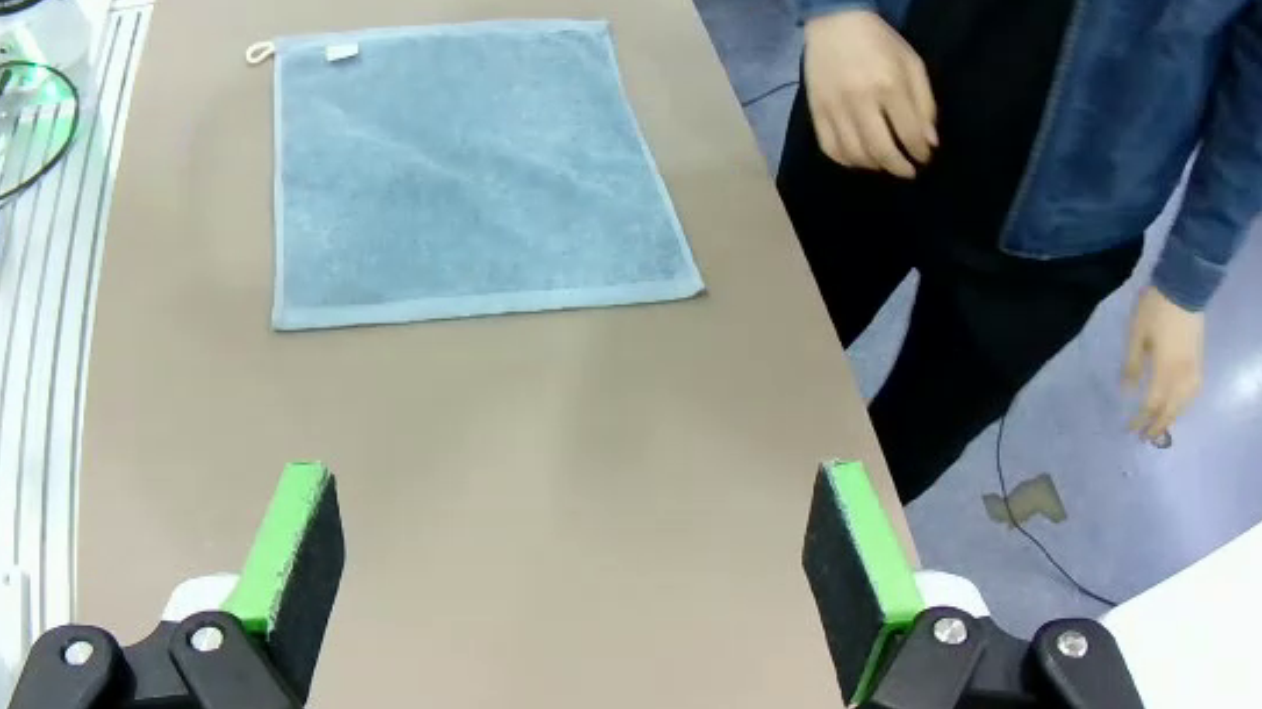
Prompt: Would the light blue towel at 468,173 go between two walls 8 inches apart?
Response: No

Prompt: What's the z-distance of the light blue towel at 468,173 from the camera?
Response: 72.7 centimetres

